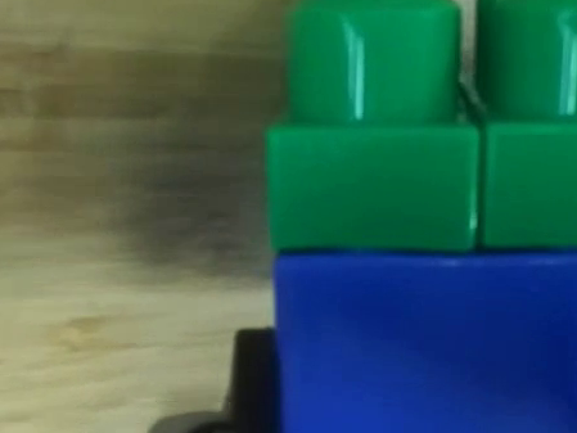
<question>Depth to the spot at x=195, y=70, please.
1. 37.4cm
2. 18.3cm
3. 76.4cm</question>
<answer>2</answer>
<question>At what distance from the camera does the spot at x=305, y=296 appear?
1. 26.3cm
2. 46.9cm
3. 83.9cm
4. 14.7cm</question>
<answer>4</answer>
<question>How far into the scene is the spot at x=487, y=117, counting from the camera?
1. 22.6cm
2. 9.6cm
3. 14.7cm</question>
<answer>3</answer>
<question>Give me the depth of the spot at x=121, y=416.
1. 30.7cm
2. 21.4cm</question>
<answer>2</answer>
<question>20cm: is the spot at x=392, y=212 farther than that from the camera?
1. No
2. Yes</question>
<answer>1</answer>
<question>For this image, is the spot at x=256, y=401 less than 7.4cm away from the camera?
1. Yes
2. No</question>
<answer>2</answer>
